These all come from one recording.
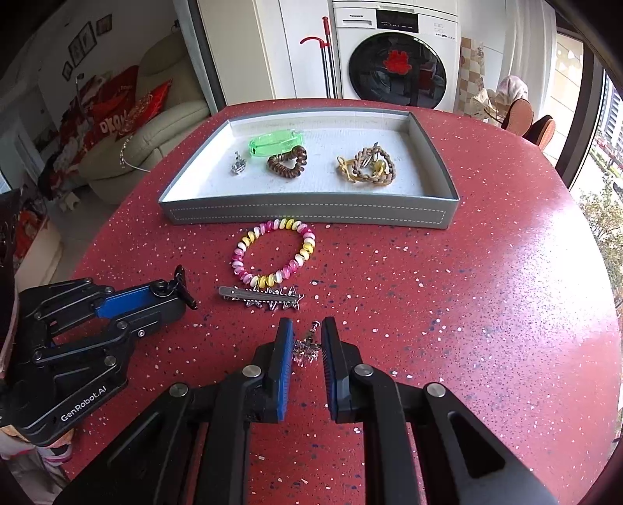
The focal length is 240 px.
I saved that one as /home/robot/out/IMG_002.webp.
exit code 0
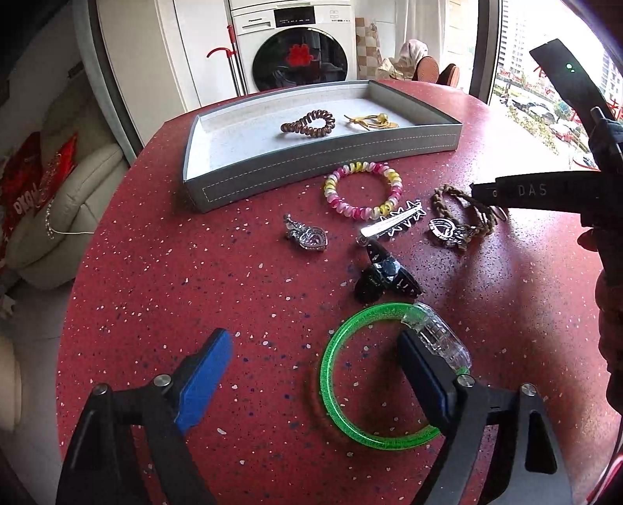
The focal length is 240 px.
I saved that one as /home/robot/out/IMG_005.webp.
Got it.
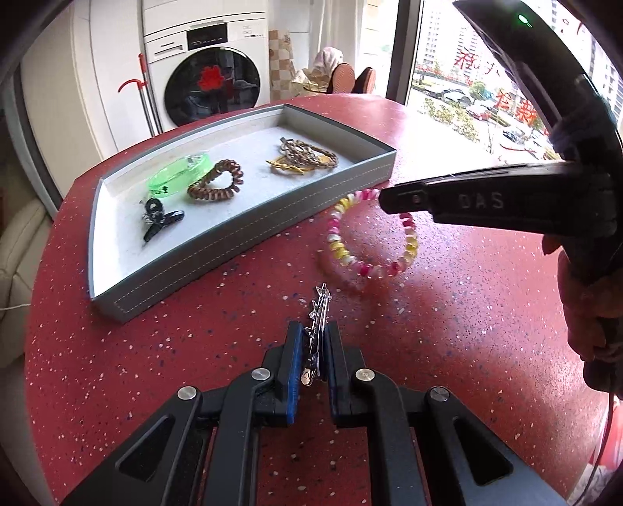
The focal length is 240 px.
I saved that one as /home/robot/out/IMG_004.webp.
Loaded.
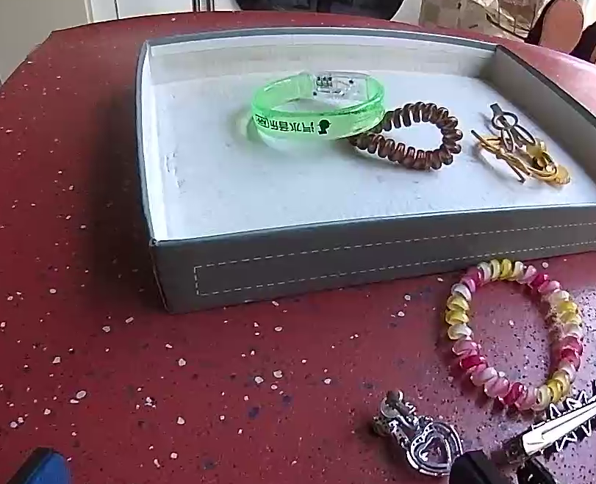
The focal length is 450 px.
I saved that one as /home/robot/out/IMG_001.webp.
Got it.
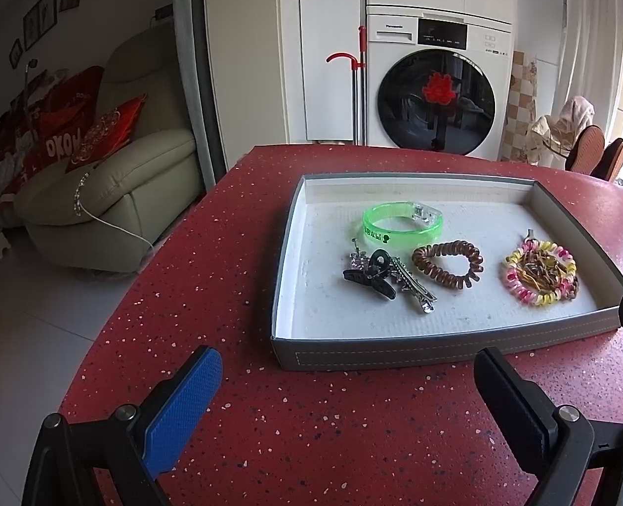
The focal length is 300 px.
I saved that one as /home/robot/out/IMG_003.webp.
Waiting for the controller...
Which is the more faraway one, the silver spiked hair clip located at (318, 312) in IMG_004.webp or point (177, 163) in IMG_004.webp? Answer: point (177, 163) in IMG_004.webp
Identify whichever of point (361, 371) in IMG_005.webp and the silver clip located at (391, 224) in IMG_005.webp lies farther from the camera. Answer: silver clip located at (391, 224) in IMG_005.webp
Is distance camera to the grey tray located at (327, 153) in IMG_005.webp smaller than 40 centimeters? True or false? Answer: True.
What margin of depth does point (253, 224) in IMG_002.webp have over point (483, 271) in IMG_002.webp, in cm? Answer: 6.0
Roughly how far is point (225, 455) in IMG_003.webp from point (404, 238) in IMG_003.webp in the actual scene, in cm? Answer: 20.7
